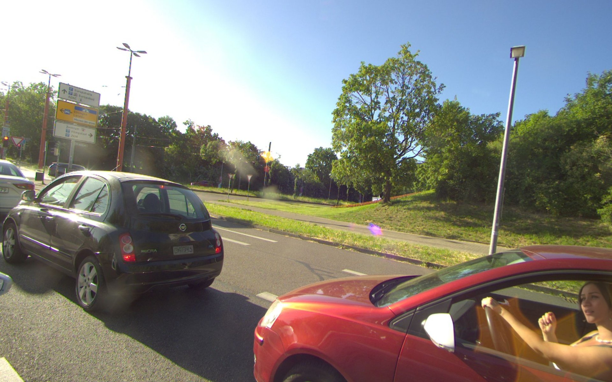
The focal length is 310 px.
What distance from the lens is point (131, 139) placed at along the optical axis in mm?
61791

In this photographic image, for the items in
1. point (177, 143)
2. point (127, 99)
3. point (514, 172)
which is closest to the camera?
point (514, 172)

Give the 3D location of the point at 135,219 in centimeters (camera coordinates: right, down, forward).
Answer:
(-190, 21, 347)

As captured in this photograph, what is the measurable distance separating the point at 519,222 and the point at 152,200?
60.0 ft

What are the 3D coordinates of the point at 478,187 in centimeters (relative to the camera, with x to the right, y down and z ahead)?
(1073, -74, 1970)

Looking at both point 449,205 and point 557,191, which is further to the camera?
point 449,205

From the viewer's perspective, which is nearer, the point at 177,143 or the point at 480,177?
the point at 480,177

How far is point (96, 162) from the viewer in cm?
6475

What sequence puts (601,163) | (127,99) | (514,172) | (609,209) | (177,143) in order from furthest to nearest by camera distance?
(177,143) → (127,99) → (514,172) → (601,163) → (609,209)

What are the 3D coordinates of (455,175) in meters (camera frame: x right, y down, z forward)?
(9.89, -1.54, 20.92)

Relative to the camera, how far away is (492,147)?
23326mm

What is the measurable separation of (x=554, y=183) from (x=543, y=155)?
2248 millimetres

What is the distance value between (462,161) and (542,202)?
21.0ft

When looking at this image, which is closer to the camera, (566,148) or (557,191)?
(557,191)

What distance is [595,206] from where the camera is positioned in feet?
51.9

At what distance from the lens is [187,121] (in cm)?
7519

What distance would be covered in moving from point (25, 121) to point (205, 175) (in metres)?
39.6

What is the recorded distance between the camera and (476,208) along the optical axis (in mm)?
19244

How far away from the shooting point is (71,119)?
19.9m

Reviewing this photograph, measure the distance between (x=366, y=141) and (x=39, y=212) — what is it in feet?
57.1

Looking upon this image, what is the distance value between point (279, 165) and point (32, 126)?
5308 cm

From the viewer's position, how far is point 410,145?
23.5 m

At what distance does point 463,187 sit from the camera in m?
20.5
